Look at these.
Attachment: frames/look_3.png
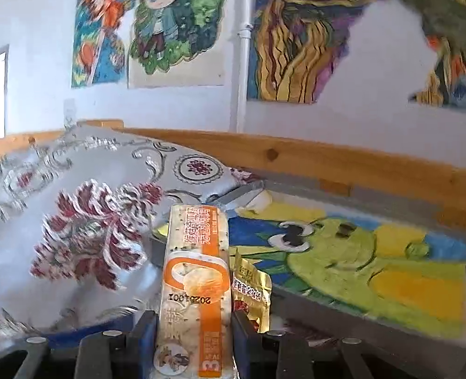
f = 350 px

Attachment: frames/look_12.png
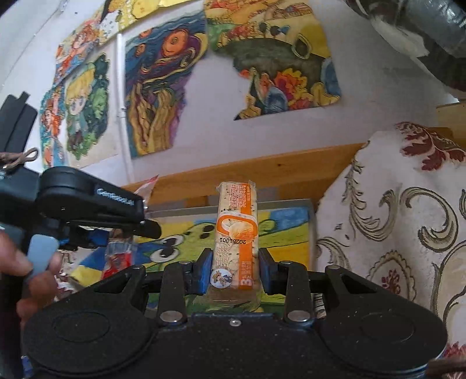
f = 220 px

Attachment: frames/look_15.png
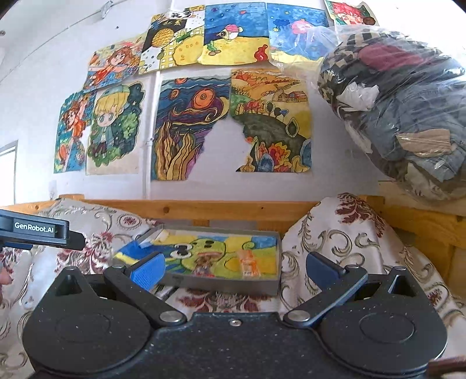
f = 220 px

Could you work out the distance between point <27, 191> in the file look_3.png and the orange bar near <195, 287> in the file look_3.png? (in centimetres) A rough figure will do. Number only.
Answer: 39
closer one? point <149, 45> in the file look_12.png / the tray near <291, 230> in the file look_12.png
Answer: tray near <291, 230> in the file look_12.png
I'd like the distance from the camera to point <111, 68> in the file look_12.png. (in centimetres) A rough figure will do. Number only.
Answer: 48
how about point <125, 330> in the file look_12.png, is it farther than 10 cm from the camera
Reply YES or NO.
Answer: NO
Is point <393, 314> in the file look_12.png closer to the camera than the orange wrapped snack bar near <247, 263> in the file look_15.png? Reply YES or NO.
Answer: YES
